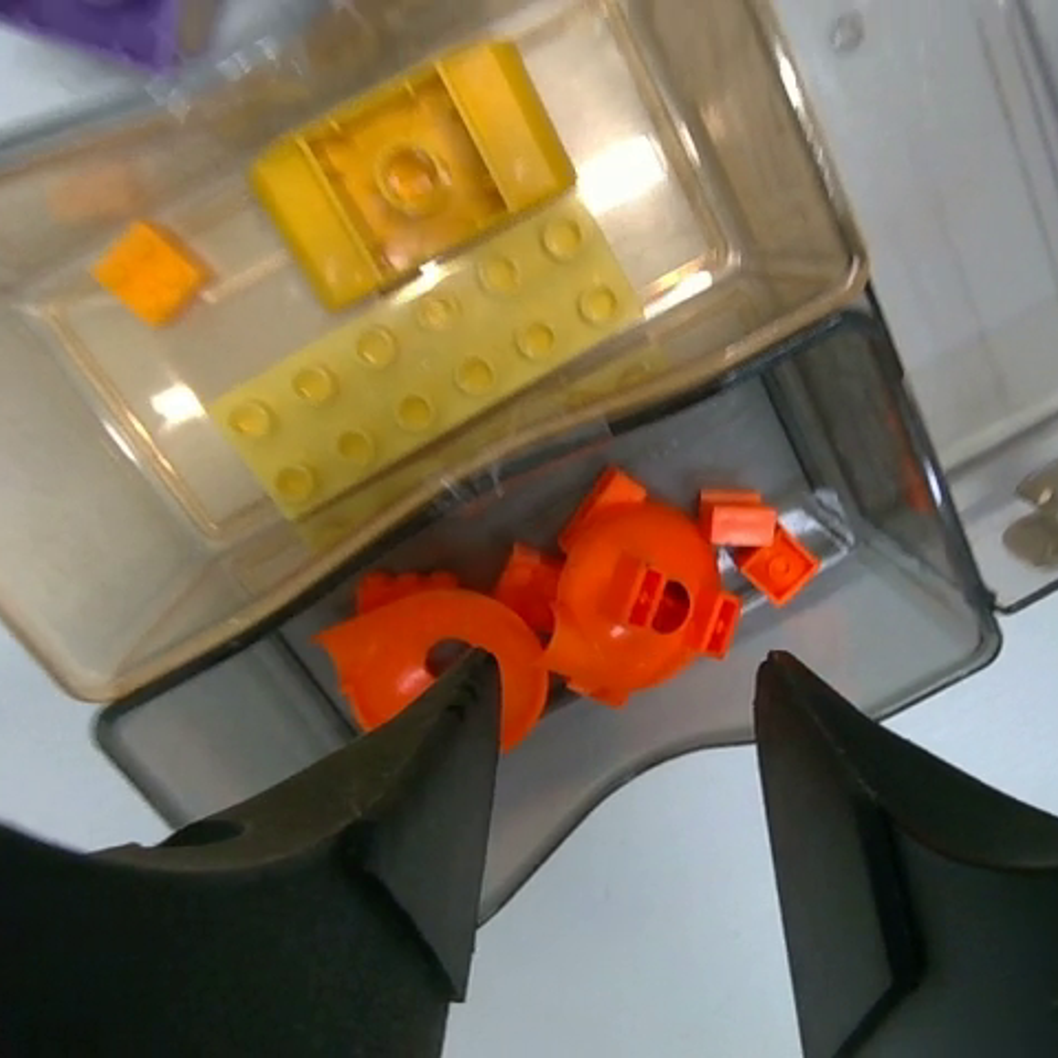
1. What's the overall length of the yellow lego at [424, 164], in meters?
0.058 m
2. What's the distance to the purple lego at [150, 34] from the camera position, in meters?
0.154 m
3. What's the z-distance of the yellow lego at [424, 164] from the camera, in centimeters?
17.3 cm
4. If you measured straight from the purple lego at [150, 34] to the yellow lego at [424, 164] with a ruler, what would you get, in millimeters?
51 mm
